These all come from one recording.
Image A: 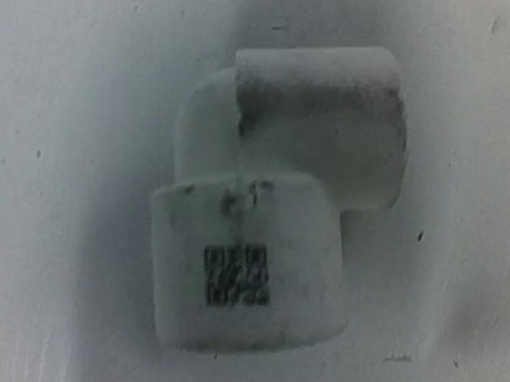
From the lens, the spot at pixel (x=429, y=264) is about 11 centimeters away.
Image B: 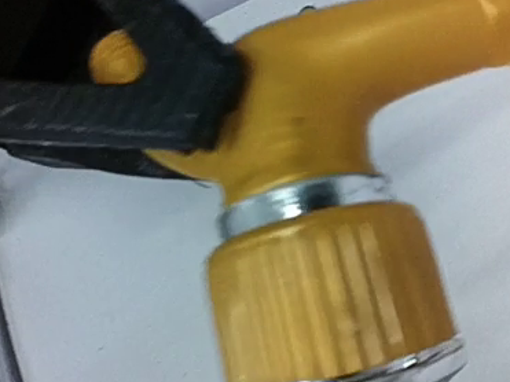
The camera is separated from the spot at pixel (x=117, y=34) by 9 centimeters.
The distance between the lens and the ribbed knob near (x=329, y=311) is 6 centimeters.
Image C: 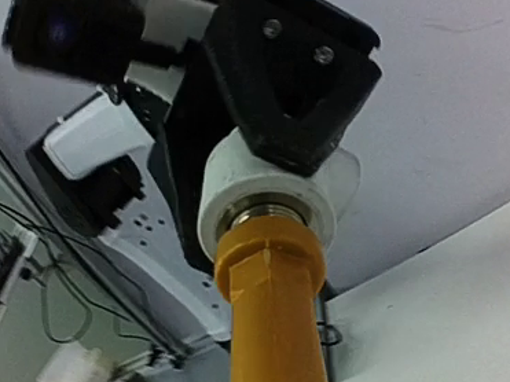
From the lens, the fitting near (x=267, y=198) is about 12 centimeters away.
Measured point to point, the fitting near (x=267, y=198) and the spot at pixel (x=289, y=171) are 1 centimeter apart.
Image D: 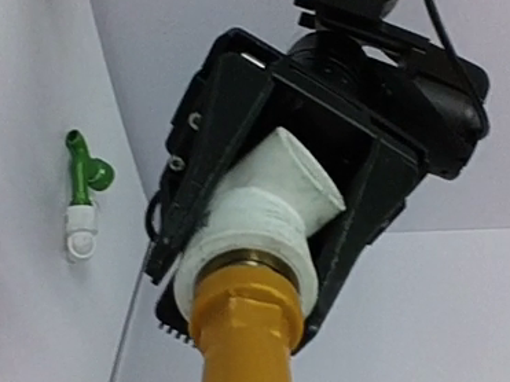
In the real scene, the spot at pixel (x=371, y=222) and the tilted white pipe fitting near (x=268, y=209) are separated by 4 centimeters, point to point.
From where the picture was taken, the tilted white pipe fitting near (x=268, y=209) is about 12 centimeters away.
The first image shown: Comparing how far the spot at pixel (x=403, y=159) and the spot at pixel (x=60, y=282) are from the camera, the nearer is the spot at pixel (x=403, y=159).
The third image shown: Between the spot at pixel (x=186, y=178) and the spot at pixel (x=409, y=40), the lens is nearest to the spot at pixel (x=186, y=178).
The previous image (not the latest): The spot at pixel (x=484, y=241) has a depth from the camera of 63 centimeters.
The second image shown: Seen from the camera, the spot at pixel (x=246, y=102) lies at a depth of 8 centimeters.
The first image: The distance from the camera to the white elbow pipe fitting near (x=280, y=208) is 8 centimeters.
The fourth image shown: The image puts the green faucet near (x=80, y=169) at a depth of 54 centimeters.
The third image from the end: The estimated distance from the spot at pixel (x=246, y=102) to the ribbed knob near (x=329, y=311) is 4 centimeters.
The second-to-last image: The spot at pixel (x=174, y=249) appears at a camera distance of 53 centimeters.
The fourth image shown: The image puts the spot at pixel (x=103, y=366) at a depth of 61 centimeters.
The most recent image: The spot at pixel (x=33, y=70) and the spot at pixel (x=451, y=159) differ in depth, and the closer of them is the spot at pixel (x=451, y=159).
